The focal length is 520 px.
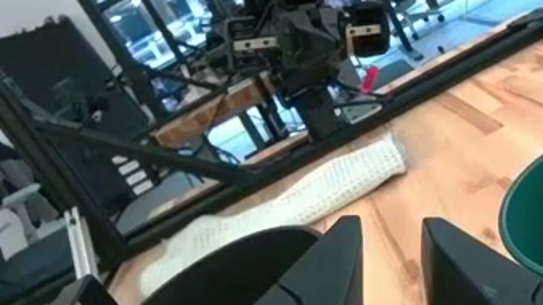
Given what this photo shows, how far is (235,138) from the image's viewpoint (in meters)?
2.087

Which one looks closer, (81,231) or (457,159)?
(457,159)

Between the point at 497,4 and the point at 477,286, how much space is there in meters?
4.876

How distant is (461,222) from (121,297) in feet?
1.487

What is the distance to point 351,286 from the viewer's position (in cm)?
7.3

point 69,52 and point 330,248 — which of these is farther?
point 69,52

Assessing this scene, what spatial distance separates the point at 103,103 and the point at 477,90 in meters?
1.774

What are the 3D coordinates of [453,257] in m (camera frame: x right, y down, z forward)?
(0.030, 0.018, 0.084)

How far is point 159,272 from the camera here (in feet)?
2.132

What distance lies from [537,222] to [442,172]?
378mm

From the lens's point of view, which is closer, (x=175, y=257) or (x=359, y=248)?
(x=359, y=248)

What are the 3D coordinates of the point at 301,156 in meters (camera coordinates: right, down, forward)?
(0.045, 0.006, 0.764)

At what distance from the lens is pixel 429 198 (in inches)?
19.37

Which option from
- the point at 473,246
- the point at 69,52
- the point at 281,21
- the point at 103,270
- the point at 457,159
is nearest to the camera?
the point at 473,246

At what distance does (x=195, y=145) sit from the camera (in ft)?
6.194

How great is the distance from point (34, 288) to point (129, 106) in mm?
1459

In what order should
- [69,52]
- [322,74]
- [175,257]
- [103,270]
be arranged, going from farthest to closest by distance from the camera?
[69,52]
[103,270]
[322,74]
[175,257]

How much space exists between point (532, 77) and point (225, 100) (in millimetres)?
1314

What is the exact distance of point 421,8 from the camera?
468.6cm

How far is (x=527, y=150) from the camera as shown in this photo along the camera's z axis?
1.539 ft

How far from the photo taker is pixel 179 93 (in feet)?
7.166

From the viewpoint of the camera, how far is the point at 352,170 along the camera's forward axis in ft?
1.982

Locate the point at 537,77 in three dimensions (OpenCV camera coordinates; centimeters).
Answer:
(32.4, -9.2, 59.7)
